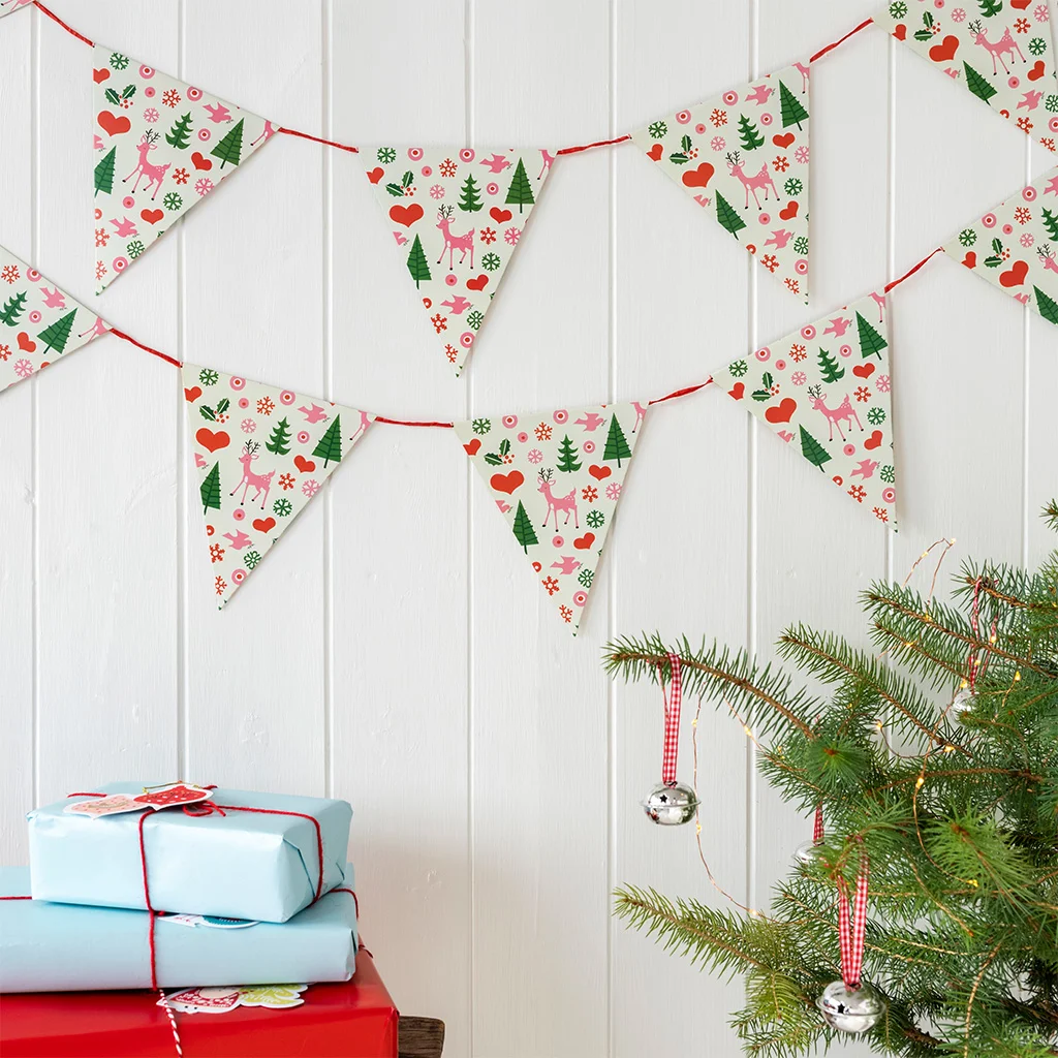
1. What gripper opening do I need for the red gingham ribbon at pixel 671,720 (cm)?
Just about 1.0 centimeters.
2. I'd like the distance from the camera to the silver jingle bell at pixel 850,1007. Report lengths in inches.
42.1 inches from the camera.
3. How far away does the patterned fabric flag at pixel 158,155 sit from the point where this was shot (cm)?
Maybe 141.9 centimeters.
